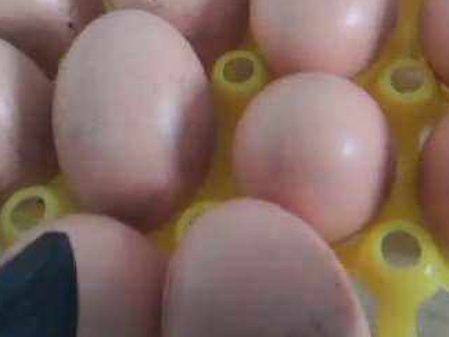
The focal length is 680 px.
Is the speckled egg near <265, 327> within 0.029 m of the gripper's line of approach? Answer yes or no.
yes
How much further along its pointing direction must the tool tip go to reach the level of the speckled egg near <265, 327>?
0.006 m
